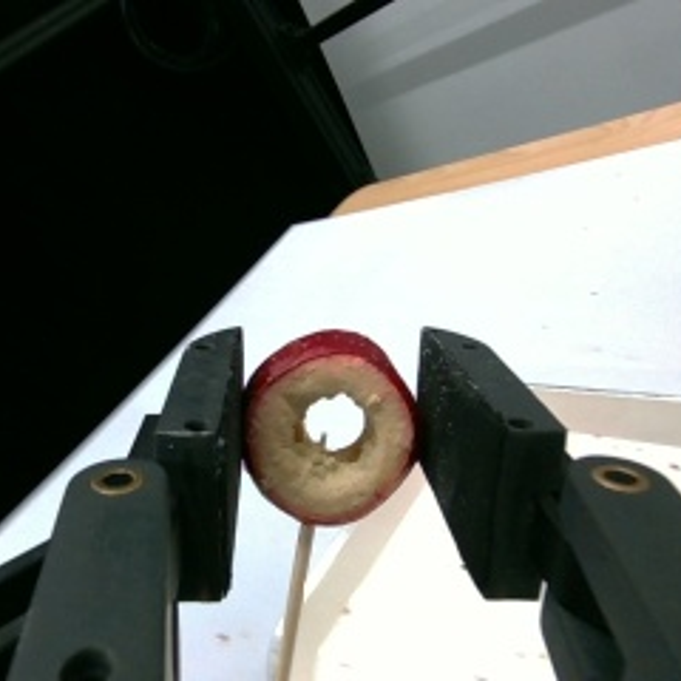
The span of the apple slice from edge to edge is 2.3 cm.
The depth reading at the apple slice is 8.3 cm.
